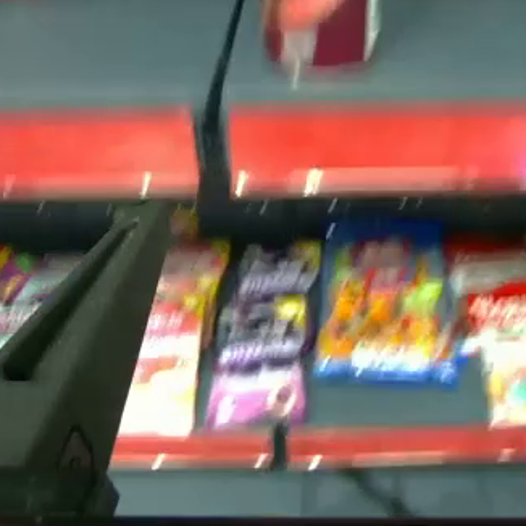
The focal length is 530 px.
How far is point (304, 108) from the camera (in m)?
0.262
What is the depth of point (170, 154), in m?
0.274
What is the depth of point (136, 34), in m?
0.325
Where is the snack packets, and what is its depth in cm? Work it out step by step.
Location: (378, 308)
Endpoints: (323, 298), (450, 302)
Size in pixels = √((450 − 323)² + (302 − 298)²) = 127 px
True size ≈ 15.4 cm
Distance = focal length × true size ÷ size in pixels = 530 × 15.4 ÷ 127 = 64.3 cm
